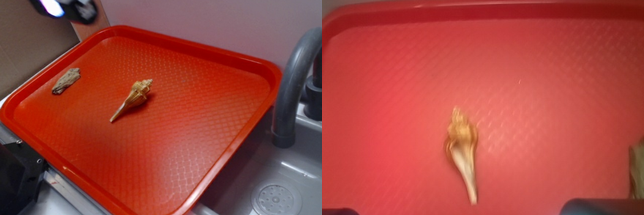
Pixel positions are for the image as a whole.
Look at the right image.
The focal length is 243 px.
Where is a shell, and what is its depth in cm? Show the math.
Location: (462, 149)
Edge pixels: (449, 156), (474, 156)
Span in pixels = 474 - 449 = 25 px
True span ≈ 2.5 cm
Depth = focal length × true span / span in pixels = 243 × 2.5 / 25 = 24.3 cm
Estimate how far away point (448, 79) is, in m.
0.248
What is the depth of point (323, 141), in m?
0.252
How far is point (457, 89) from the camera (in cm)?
24.7
